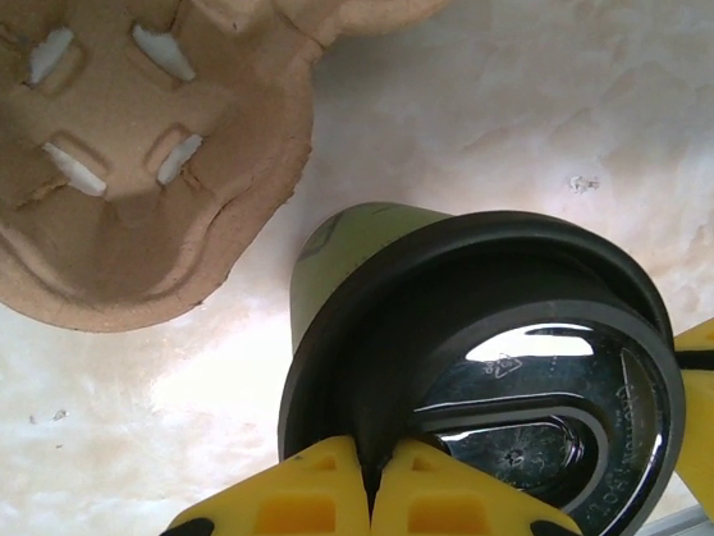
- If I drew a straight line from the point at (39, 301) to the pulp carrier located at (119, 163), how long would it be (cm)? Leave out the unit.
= 5.6
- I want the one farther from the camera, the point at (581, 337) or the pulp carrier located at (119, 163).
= pulp carrier located at (119, 163)
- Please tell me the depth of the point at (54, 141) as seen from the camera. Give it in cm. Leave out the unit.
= 16.4
